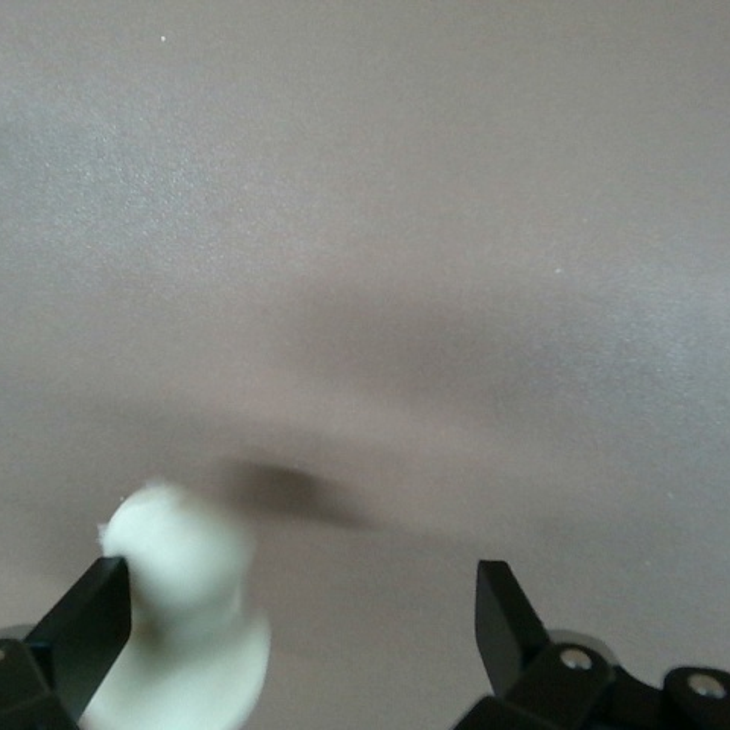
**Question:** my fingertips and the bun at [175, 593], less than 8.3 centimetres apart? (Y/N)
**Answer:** Y.

